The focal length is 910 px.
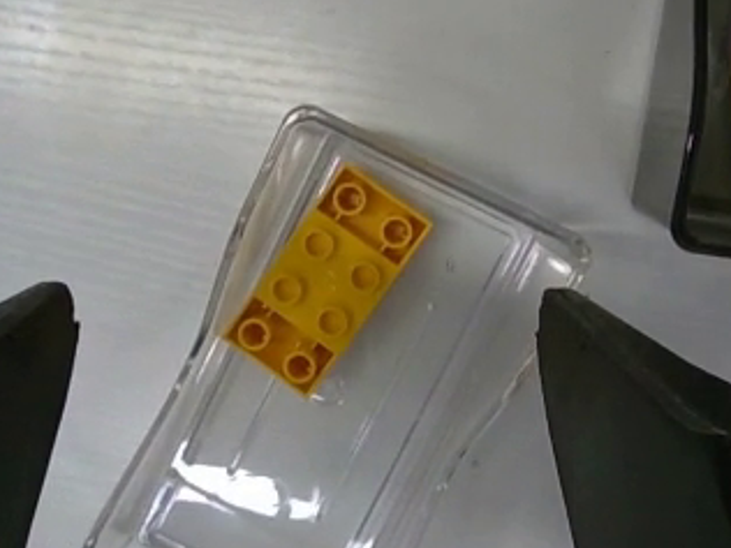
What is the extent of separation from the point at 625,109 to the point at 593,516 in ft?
0.576

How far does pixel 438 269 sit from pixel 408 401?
0.043m

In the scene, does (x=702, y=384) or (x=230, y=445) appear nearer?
(x=702, y=384)

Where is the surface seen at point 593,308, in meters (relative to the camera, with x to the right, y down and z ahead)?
(0.033, 0.005, 0.134)

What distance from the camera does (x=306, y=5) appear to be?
0.271 m

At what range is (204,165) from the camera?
0.922 feet

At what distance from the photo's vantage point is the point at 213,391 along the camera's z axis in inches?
11.50

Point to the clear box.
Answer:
(505, 250)

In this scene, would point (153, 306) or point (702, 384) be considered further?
point (153, 306)

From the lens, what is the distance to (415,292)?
0.928 ft

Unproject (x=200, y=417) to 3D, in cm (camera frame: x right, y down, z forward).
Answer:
(-5.3, 4.5, 29.4)

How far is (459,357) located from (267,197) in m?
0.077

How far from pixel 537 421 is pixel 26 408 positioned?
7.44 inches

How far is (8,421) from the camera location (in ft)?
0.402

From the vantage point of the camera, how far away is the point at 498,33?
26.9cm

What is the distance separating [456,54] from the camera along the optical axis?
27.1 centimetres

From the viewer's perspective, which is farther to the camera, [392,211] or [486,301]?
[486,301]

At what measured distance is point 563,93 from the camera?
270 millimetres
